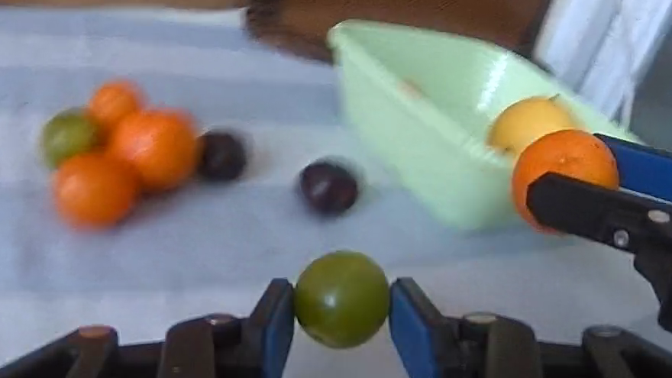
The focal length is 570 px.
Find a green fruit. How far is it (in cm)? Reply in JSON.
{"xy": [342, 295], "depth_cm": 14.3}
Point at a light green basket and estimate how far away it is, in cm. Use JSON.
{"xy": [452, 88], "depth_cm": 42.3}
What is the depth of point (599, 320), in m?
0.260
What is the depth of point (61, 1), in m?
0.401
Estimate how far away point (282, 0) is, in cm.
48.9
